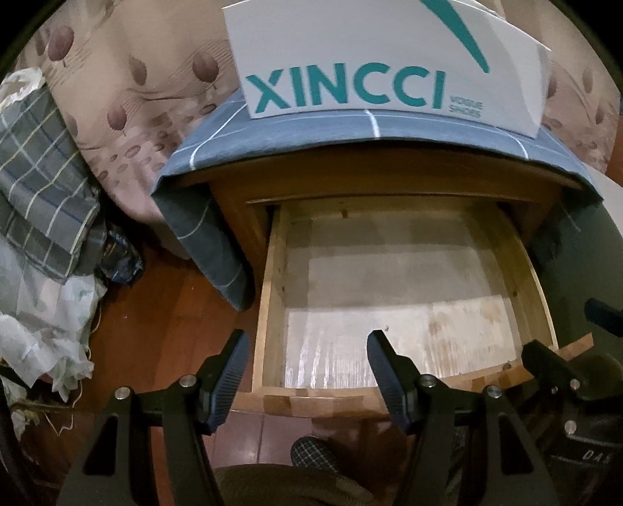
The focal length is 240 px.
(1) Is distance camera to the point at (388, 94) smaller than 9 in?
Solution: Yes.
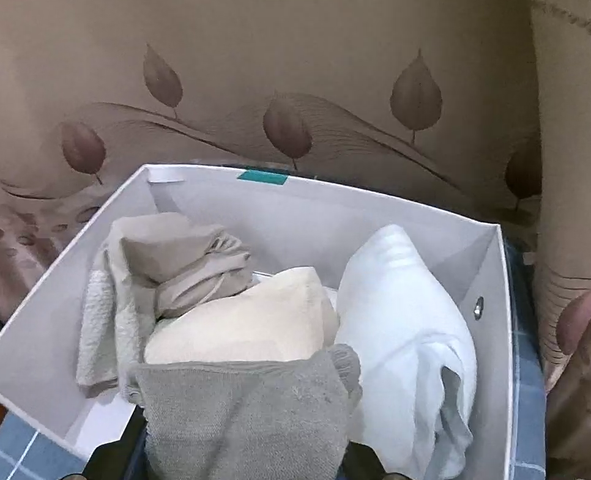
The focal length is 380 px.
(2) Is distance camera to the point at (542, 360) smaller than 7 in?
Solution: No.
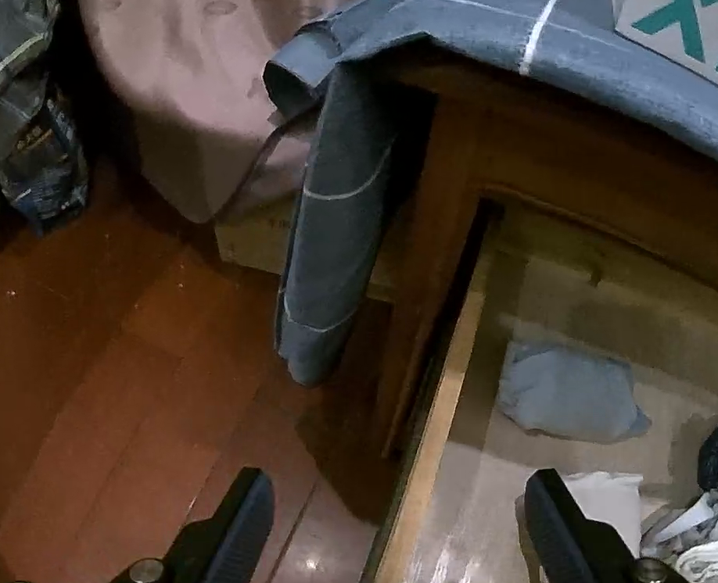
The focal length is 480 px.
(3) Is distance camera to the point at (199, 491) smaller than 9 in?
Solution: No.
